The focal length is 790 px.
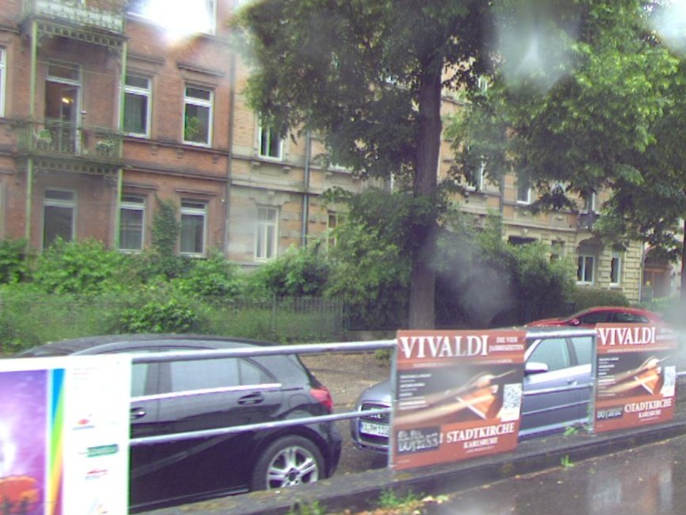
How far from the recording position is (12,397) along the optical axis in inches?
145

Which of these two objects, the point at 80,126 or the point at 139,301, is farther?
the point at 80,126

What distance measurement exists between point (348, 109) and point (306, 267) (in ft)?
17.6

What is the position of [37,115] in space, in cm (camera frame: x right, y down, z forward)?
(-875, -396, 2449)

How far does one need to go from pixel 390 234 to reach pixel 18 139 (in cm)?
1378

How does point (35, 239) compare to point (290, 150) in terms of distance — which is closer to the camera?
point (35, 239)

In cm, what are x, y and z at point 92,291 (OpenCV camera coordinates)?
(-659, 91, 2225)

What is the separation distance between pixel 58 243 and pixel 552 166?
58.1ft

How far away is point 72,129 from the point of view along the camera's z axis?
25.8 metres

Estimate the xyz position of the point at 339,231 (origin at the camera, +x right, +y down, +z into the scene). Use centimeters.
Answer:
(-5, -75, 2402)

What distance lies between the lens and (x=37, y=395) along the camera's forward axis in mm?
3743

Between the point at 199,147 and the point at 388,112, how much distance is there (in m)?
12.2

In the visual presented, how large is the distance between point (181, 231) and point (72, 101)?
5180 millimetres

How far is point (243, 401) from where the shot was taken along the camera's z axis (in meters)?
6.21

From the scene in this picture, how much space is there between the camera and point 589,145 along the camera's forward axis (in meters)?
11.8

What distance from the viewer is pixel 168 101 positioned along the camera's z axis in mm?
26705

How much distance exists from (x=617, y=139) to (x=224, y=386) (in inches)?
324

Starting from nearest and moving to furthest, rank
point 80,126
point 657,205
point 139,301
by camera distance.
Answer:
1. point 657,205
2. point 139,301
3. point 80,126

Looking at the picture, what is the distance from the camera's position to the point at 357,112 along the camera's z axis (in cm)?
1895

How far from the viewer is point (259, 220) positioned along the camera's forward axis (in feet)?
94.3

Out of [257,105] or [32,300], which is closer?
[257,105]

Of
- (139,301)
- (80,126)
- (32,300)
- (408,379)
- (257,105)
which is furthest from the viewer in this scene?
(80,126)

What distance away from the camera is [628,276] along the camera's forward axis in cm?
4157
